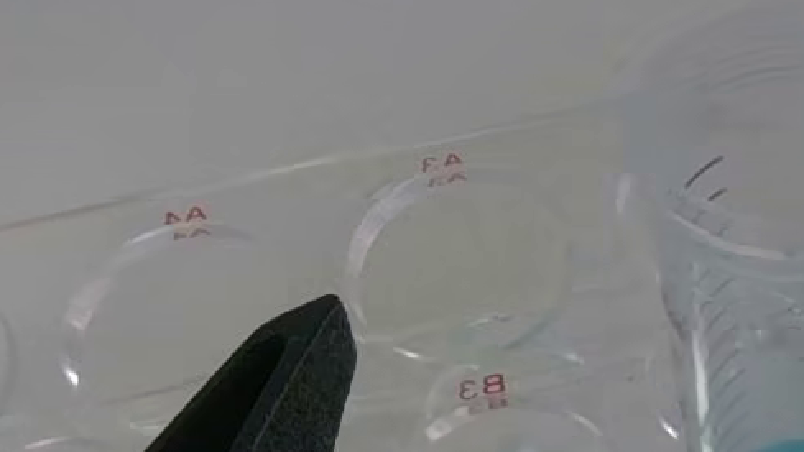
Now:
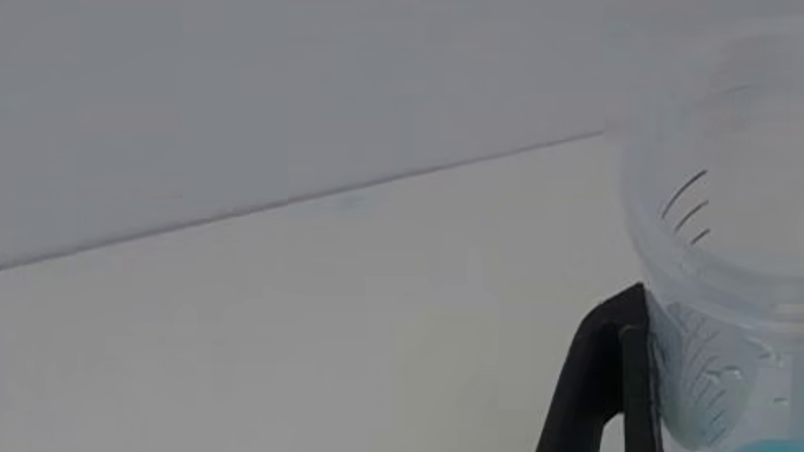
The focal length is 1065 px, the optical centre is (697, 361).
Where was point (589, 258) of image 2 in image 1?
out of view
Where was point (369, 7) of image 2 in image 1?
out of view
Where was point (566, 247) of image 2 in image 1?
out of view
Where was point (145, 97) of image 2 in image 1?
out of view
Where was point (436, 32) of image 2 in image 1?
out of view
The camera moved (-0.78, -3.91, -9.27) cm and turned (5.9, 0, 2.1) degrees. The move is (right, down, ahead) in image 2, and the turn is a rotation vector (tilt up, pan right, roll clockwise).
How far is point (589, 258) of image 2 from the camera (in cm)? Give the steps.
Match in image 1: out of view, so can't triangulate
Depth by eye: about 37.5 cm
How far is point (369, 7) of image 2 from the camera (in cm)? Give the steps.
Match in image 1: out of view, so can't triangulate
Depth by eye: about 33.2 cm
